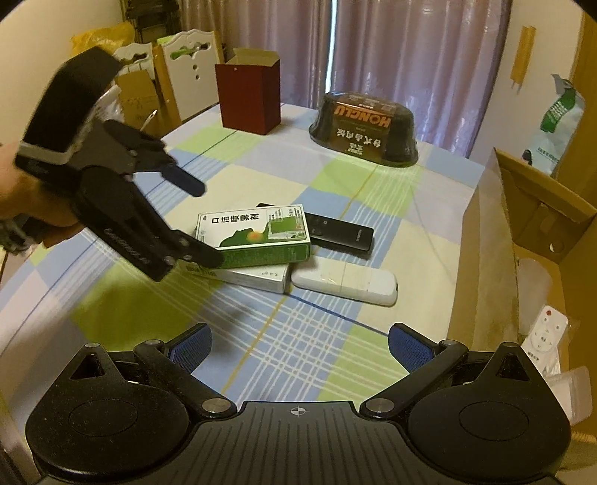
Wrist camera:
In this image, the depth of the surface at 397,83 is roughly 113cm.
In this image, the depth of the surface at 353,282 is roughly 28cm.
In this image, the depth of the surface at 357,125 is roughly 43cm.
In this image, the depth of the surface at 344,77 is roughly 122cm.
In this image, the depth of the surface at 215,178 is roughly 42cm.
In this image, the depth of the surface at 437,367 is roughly 7cm.
